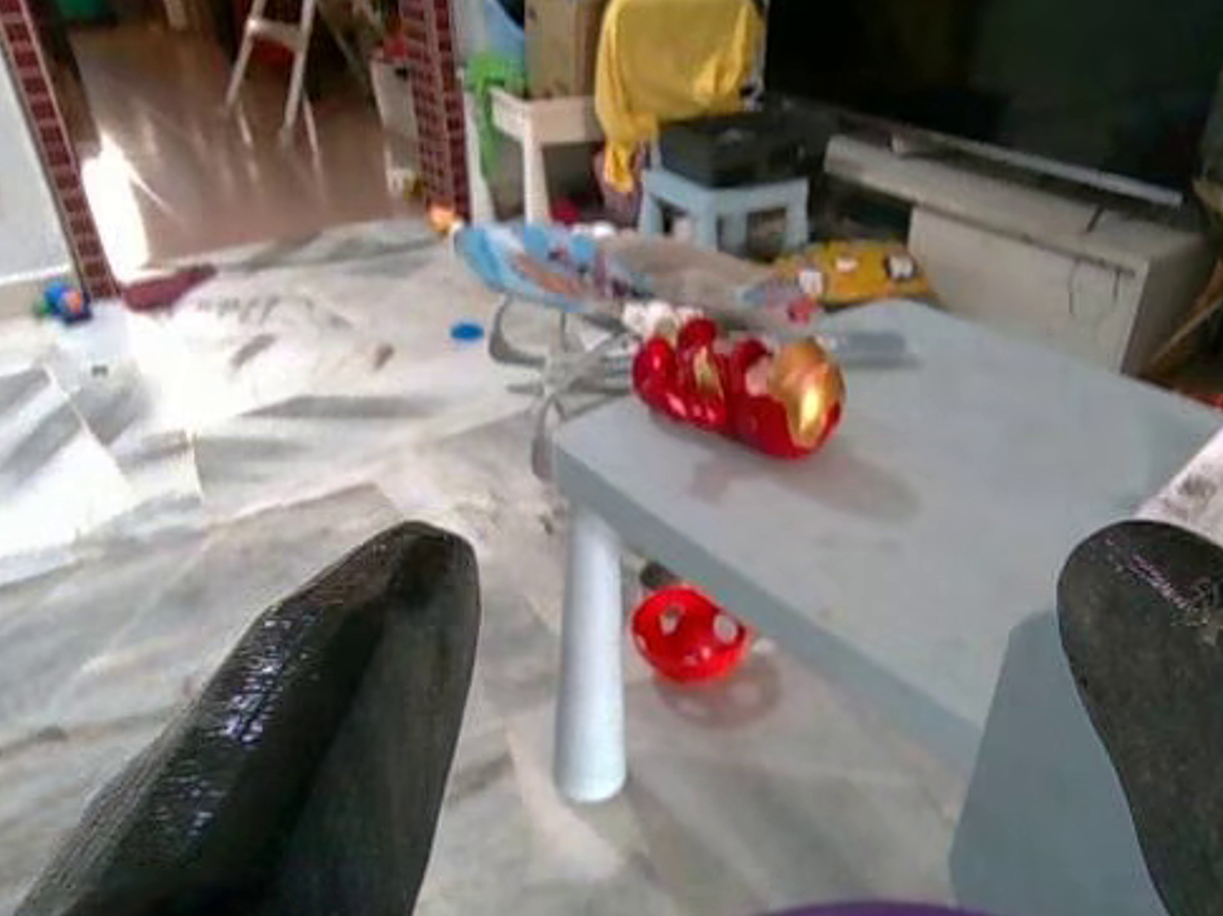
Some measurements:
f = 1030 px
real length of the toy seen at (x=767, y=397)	19.0cm.
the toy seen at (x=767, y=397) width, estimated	8.8cm.
